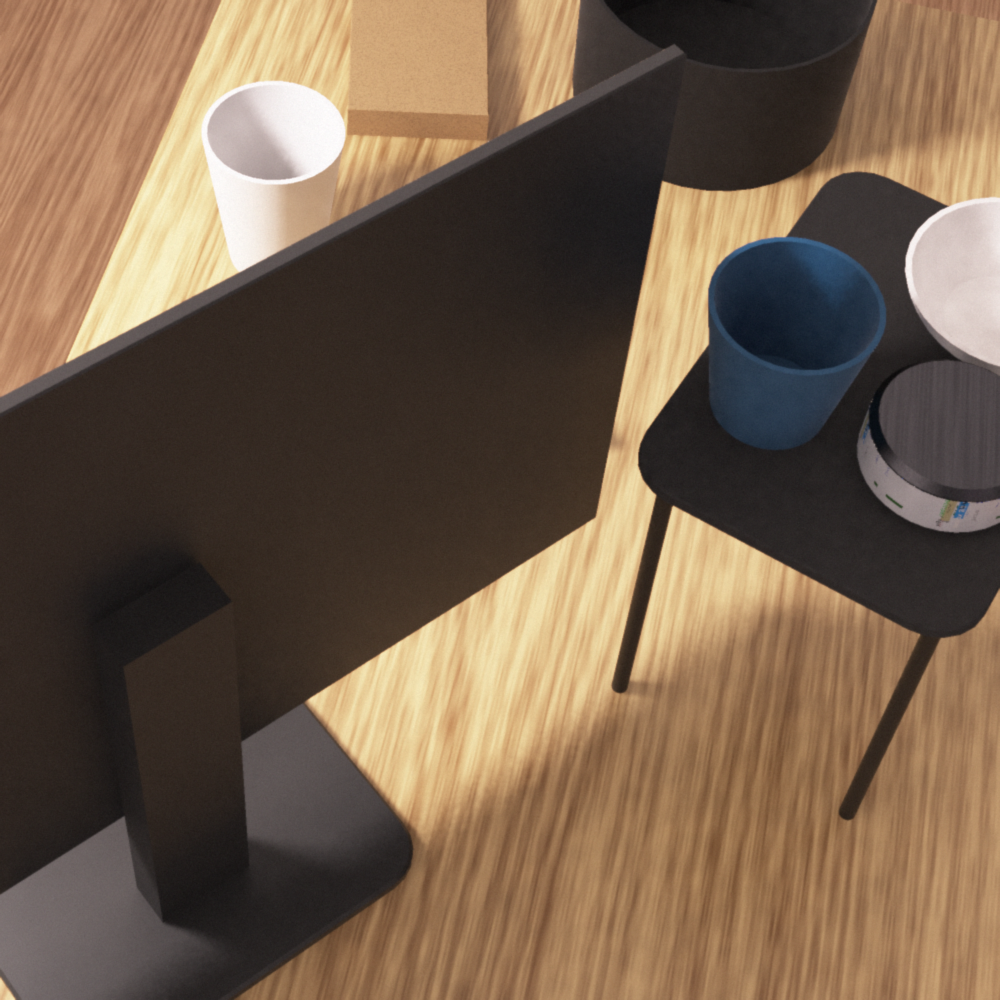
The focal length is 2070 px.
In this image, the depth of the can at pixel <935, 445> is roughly 98.2 centimeters.
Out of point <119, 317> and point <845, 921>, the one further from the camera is point <119, 317>.
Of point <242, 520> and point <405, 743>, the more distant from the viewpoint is point <405, 743>.
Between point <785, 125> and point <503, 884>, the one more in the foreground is point <503, 884>.
